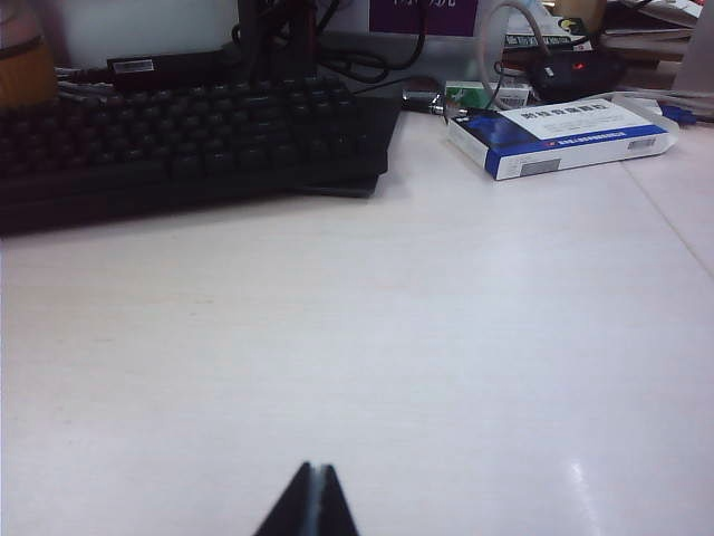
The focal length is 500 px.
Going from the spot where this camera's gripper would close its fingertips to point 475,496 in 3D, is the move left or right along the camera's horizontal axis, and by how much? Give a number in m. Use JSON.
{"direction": "right", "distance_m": 0.056}

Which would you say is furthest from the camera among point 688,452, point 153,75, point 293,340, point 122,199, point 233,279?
point 153,75

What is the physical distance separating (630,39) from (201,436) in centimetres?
63.5

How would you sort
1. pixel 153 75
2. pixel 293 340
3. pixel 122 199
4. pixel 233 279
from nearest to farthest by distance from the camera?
pixel 293 340 < pixel 233 279 < pixel 122 199 < pixel 153 75

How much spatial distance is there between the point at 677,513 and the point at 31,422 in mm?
294

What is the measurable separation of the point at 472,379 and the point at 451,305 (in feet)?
0.193

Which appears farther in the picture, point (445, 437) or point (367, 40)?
point (367, 40)

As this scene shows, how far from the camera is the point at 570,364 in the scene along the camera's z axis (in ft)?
0.914

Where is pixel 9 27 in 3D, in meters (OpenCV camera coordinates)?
(-0.313, -0.212, 0.441)

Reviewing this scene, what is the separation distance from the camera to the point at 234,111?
43.2 cm

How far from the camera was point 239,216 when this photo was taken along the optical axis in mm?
391

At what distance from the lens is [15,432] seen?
0.238 meters

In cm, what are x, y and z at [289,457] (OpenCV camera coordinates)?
(-3.5, 8.5, 23.1)

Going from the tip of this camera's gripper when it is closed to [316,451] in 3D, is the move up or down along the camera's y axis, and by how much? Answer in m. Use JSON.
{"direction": "down", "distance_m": 0.046}

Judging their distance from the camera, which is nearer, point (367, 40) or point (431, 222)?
point (431, 222)

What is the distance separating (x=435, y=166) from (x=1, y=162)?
341mm

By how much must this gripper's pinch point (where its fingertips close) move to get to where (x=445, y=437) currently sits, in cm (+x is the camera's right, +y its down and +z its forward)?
(4.7, 4.2, 14.6)

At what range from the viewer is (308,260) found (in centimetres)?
34.8

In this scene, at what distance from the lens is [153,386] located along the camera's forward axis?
0.261 meters

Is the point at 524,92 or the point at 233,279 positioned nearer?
the point at 233,279

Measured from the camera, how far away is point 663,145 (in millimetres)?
490

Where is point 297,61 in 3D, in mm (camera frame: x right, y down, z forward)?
(-68, -204, 501)

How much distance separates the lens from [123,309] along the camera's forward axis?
0.305 m

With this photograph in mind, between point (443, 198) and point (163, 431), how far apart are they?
0.908ft

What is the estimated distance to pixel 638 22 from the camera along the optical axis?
0.591 m

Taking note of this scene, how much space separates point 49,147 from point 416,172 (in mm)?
293

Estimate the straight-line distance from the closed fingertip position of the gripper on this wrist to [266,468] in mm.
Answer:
145
